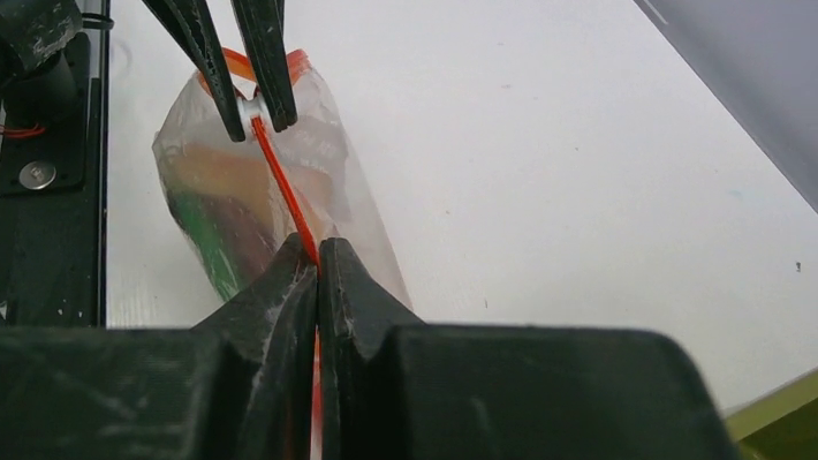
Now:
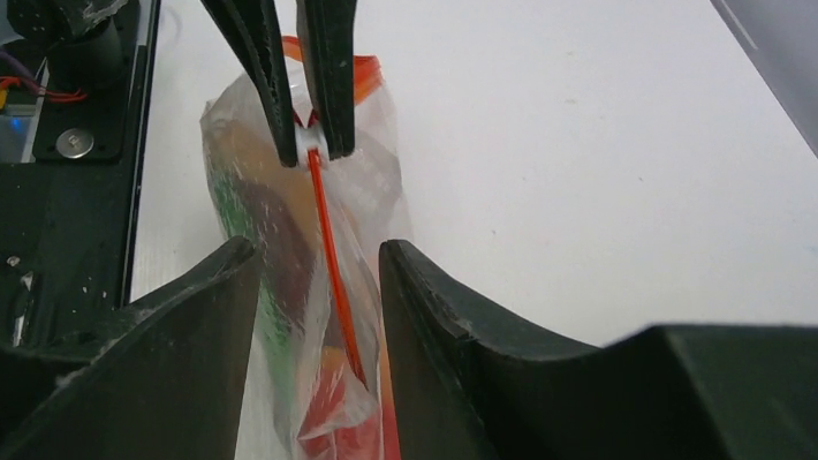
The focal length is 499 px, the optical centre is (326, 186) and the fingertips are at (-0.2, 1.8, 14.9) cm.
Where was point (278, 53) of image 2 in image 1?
[208, 25]
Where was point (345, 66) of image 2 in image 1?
[272, 31]
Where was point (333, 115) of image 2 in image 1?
[269, 81]
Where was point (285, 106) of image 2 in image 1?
[223, 77]
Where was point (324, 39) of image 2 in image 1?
[248, 7]
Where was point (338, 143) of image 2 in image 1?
[278, 108]
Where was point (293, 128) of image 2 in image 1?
[235, 100]
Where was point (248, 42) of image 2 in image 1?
[179, 17]
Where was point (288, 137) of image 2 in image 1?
[231, 108]
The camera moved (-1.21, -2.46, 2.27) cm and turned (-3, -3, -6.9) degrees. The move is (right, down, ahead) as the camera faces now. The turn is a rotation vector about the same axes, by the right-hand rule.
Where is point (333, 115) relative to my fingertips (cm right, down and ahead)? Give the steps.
Match in image 1: (269, 81)
Lens distortion: small
Corrected for the turn = (269, 81) rotated by (3, 3, 6.9) degrees = (309, 49)
Disparity in y = 49 - 115 = -66 px
Pixels from centre = 49 - 186 = -137 px
Depth = (focal length × move down - pixels from centre × move ahead) / disparity = (499 × (-2.46) - (-137) × 2.27) / (-66) = (-1227.54 - (-310.99)) / (-66) = -916.55 / (-66) = 13.9 cm
Right of the camera = (x - centre x) × depth / focal length = (333 - 326) × 13.9 / 499 = 0.2 cm
Down from the camera = (y - centre y) × depth / focal length = (115 - 186) × 13.9 / 499 = -2.0 cm
Offset = (right, down, depth) - fingertips = (0.2, -2.0, 13.9) - (-0.2, 1.8, 14.9) = (0.4, -3.8, -1.0) cm
Between the fingers? no
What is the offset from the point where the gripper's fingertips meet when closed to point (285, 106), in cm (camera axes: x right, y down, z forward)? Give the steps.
Match in image 1: (223, 77)
Lens distortion: small
Corrected for the turn = (223, 77) rotated by (3, 3, 6.9) degrees = (264, 40)
Disparity in y = 40 - 106 = -66 px
Pixels from centre = 40 - 186 = -146 px
Depth = (focal length × move down - pixels from centre × move ahead) / disparity = (499 × (-2.46) - (-146) × 2.27) / (-66) = (-1227.54 - (-331.42)) / (-66) = -896.12 / (-66) = 13.6 cm
Right of the camera = (x - centre x) × depth / focal length = (285 - 326) × 13.6 / 499 = -1.1 cm
Down from the camera = (y - centre y) × depth / focal length = (106 - 186) × 13.6 / 499 = -2.2 cm
Offset = (right, down, depth) - fingertips = (-1.1, -2.2, 13.6) - (-0.2, 1.8, 14.9) = (-0.9, -4.0, -1.3) cm
Between the fingers? no
